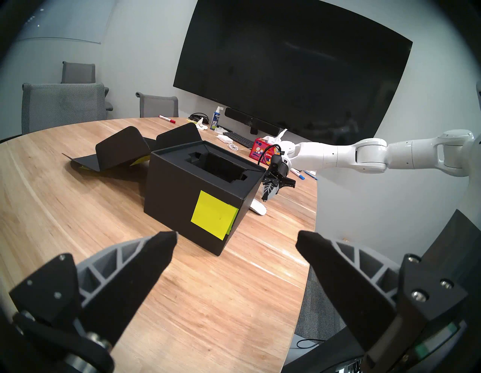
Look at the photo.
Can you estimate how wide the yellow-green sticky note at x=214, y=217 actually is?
approximately 8.0 cm

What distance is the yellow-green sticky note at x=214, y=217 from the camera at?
approximately 34.9 cm

